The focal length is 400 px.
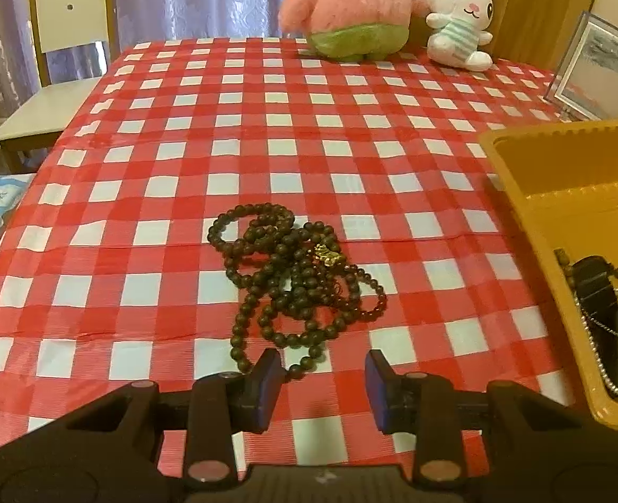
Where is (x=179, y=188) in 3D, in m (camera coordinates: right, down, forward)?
(-0.111, -0.054, 0.323)

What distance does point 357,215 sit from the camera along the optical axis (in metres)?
0.318

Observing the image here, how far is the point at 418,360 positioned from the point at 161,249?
0.195 metres

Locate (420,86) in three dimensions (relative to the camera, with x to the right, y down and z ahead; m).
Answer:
(0.152, -0.228, 0.497)

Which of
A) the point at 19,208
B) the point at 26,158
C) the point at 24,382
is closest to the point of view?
the point at 24,382

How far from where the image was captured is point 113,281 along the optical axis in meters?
0.255

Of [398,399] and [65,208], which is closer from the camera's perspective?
[398,399]

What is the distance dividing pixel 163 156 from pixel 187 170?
36 mm

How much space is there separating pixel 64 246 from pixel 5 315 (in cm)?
7.5

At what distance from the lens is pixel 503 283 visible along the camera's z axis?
0.276m

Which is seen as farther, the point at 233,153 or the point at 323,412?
the point at 233,153

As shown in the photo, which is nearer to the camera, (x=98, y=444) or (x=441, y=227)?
(x=98, y=444)

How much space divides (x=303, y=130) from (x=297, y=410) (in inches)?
11.28

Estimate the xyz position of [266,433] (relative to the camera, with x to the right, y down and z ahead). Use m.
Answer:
(-0.024, 0.098, 0.197)

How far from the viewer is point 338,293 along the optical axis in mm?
262

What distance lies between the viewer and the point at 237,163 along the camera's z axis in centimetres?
35.1

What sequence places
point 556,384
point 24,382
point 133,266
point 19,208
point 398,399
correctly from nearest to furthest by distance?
point 398,399 < point 24,382 < point 556,384 < point 133,266 < point 19,208

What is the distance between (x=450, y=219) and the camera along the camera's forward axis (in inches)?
12.56

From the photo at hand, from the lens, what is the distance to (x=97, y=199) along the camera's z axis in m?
0.308

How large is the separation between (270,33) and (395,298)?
4.562 ft

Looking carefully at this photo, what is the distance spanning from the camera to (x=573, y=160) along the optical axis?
12.43 inches

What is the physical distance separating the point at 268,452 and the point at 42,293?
0.643ft

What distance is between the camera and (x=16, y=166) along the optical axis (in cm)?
112.0
